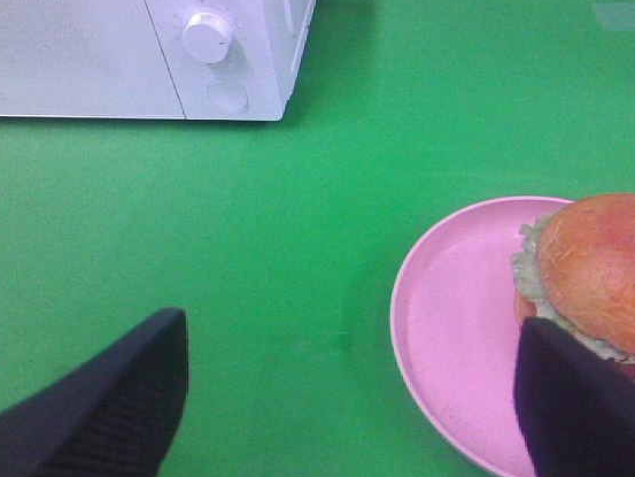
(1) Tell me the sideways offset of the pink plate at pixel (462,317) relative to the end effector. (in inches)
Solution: 3.0 to the right
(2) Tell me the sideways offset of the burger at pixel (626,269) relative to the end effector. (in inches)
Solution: 5.4 to the right
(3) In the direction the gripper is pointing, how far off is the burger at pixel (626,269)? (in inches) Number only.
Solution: 6.1
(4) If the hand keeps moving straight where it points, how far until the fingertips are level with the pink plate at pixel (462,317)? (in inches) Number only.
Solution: 9.2
